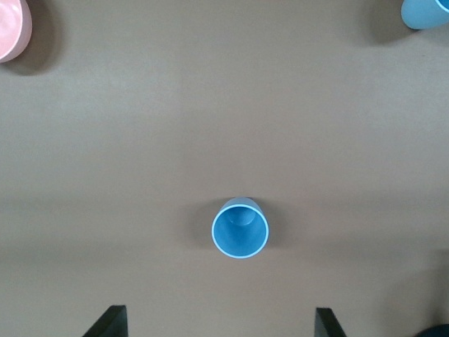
Ignoring sideways offset, the blue cup seen at (240, 227) is ahead of the fingertips along the approach axis by thirty-seven centimetres.
